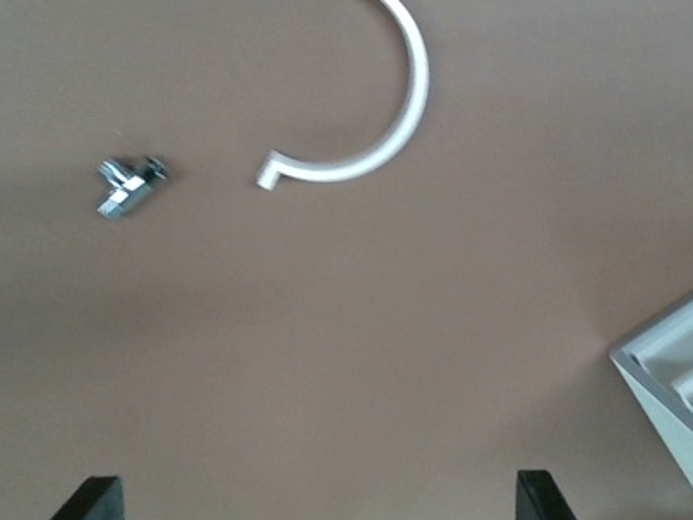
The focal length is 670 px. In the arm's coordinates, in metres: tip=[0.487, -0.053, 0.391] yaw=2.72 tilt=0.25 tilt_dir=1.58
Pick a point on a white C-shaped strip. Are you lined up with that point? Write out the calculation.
White C-shaped strip: at (278, 165)
Where the gripper would land: (301, 169)
Offset right in the picture ≈ -0.017 m
Offset up in the picture ≈ 0.004 m
Picture right, in the arm's axes = (cos(yaw), sin(yaw)) = (cos(2.72), sin(2.72)) = (-0.912, 0.409)
Picture up, in the arm's axes = (-sin(yaw), cos(yaw)) = (-0.409, -0.912)
Move = offset right × picture right + offset up × picture up = -0.017 × (-0.912, 0.409) + 0.004 × (-0.409, -0.912) = (0.014, -0.011) m
New position = tip + move = (0.487, -0.053) + (0.014, -0.011) = (0.501, -0.064) m
Length of the move = √(0.014² + (-0.011)²) = 0.018 m
Lined up (within 0.02 m)? 0.018 < 0.02, so yes
